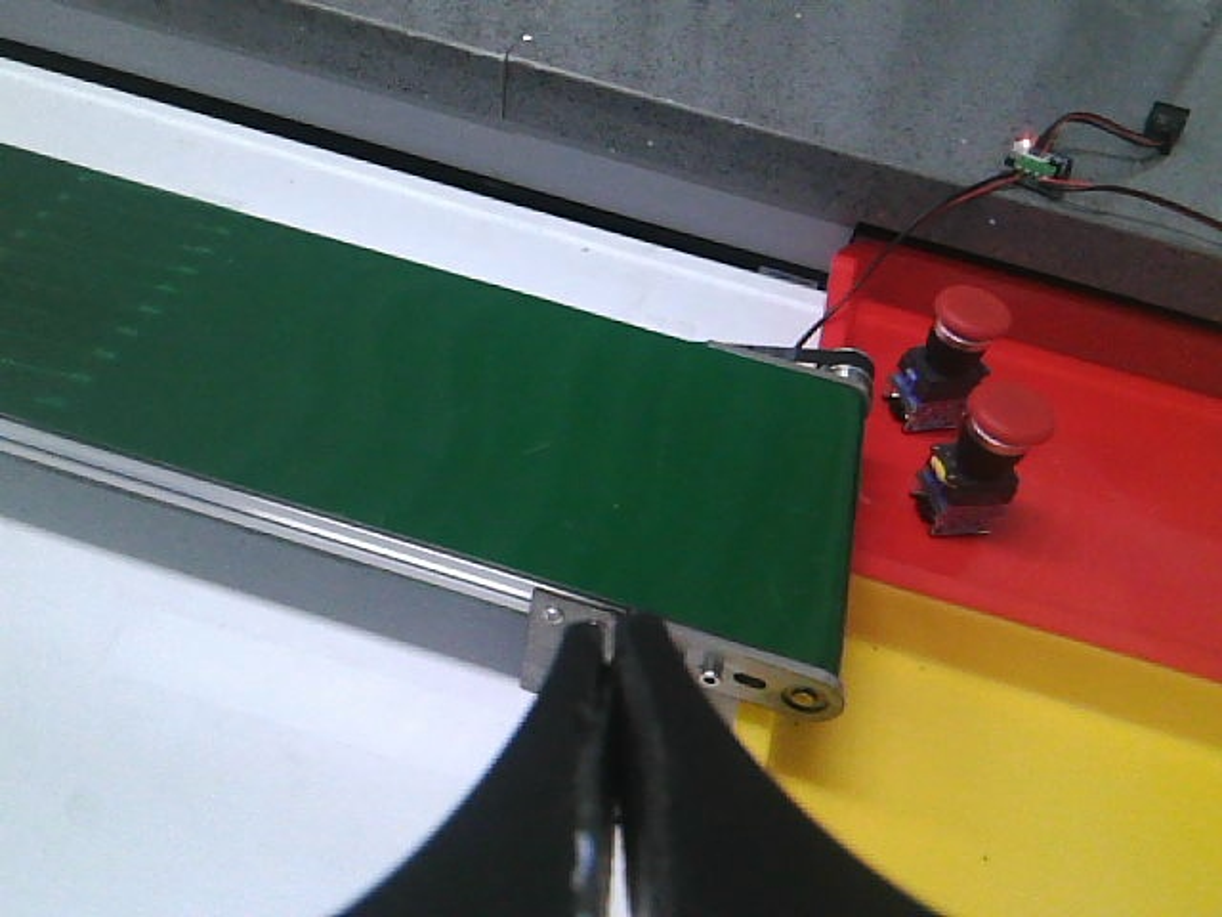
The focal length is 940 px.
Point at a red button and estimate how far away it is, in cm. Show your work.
Pixel: (1012, 415)
Endpoints: (969, 415), (1053, 415)
Span in pixels = 1053 − 969 = 84 px
Real span ≈ 3.6 cm
Distance from the camera = focal length × real span ÷ span in pixels = 940 × 3.6 ÷ 84 = 40.3 cm
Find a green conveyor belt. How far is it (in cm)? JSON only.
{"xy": [545, 440], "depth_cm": 37.7}
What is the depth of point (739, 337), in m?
0.545
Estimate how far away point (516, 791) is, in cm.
7.7
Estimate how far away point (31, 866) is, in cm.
31.3
